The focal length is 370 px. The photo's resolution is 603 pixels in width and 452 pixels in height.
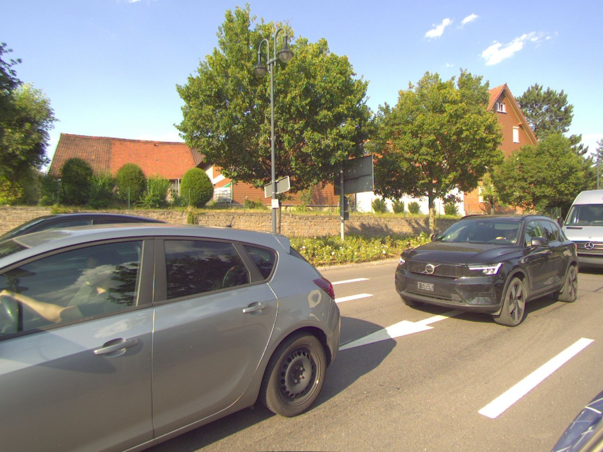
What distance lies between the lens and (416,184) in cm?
1888

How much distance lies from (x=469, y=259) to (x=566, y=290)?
3.17 m

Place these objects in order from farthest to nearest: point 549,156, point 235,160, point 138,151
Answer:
point 138,151
point 549,156
point 235,160

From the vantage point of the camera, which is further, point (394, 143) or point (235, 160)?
point (394, 143)

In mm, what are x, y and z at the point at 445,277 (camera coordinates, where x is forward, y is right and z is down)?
(5475, 2088, 720)

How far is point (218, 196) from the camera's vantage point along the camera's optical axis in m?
26.1

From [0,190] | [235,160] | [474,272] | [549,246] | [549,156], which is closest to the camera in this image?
[474,272]

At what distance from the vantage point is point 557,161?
23308 mm

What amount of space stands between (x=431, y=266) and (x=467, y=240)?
3.44ft

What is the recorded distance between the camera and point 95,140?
4030 cm

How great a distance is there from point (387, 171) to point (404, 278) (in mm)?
13458

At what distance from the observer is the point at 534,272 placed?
5881 millimetres

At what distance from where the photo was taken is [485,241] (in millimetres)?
6177

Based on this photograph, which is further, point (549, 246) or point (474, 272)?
point (549, 246)

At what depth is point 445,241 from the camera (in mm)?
6395

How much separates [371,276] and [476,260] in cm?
484

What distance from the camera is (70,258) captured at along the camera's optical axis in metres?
2.08

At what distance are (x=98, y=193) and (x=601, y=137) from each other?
52.2 m

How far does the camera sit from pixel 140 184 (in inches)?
861

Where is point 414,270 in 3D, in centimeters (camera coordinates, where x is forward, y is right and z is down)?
(594, 178, 67)

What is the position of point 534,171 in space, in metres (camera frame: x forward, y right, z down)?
(23.48, 14.52, -3.30)

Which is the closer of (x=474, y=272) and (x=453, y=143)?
(x=474, y=272)

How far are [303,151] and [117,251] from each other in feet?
37.5
